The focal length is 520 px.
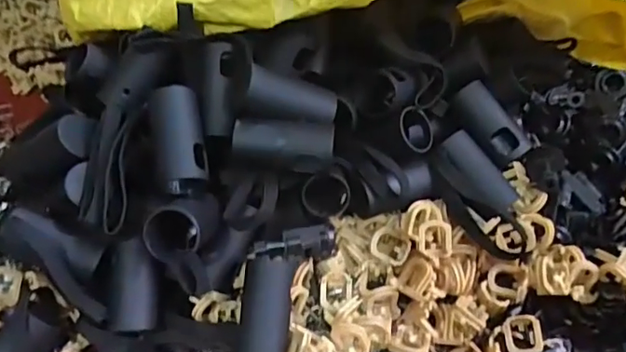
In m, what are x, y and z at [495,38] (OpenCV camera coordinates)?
(0.155, -0.117, 0.443)

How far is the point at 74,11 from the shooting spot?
40.0cm

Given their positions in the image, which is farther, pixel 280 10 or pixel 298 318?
pixel 298 318

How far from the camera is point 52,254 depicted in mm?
313

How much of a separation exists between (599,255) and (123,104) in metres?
0.332

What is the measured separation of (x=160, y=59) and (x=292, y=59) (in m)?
0.090

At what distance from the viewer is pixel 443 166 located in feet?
1.149

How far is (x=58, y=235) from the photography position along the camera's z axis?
0.321 meters

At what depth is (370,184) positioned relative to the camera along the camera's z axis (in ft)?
1.103

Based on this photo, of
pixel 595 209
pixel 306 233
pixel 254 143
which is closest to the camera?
pixel 254 143

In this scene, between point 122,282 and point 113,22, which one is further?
point 113,22

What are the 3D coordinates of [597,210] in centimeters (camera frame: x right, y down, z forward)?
(20.7, 2.5, 38.0)

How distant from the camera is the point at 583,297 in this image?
1.105ft

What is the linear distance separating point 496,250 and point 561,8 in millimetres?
212

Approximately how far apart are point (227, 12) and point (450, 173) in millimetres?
180

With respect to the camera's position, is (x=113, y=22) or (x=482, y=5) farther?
(x=482, y=5)

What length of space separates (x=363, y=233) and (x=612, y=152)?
0.197 metres

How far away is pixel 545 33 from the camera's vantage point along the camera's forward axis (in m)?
0.432

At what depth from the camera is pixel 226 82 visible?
335 mm

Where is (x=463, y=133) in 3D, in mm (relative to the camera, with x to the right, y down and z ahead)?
(103, -29, 357)

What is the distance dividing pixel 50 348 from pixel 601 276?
356mm

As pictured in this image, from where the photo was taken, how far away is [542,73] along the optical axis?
43.5 cm

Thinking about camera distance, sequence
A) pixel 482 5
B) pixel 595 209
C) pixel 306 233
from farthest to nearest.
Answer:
pixel 482 5
pixel 595 209
pixel 306 233
